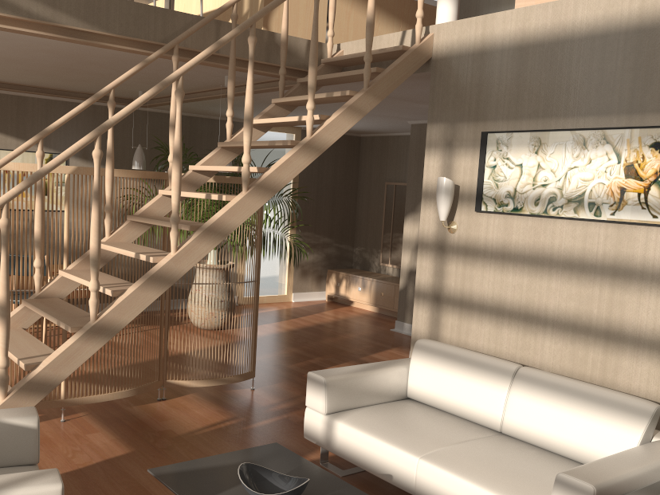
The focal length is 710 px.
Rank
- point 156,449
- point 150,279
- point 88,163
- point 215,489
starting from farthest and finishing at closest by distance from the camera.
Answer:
point 88,163 → point 156,449 → point 150,279 → point 215,489

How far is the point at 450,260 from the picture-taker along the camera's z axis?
15.0 feet

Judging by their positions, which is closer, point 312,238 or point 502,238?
point 502,238

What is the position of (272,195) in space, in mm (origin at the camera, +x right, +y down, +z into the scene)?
(-329, -294, 4023)

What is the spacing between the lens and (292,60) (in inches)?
208

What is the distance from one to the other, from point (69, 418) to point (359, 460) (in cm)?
211

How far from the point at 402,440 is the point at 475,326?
1.20 m

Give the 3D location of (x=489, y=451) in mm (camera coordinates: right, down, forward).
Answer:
(759, 969, 3345)

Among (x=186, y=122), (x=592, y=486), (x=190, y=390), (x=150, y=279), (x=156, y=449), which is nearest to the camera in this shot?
(x=592, y=486)

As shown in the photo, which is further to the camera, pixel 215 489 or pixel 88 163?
pixel 88 163

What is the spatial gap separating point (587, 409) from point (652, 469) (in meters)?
0.50

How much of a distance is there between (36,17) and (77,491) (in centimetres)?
269

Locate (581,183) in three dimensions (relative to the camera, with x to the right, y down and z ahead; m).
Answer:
(1.35, -0.34, 3.83)

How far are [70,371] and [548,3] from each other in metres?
3.22

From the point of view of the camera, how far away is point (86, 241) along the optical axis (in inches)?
313

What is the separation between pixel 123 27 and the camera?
4.48 metres

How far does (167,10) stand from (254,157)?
15.1 feet

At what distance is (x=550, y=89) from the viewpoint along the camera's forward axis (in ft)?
13.1

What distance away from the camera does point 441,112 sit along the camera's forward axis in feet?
15.2

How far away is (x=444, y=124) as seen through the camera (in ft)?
15.1

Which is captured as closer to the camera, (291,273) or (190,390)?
(190,390)

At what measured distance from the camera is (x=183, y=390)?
17.5 feet

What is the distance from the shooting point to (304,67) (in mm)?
5371
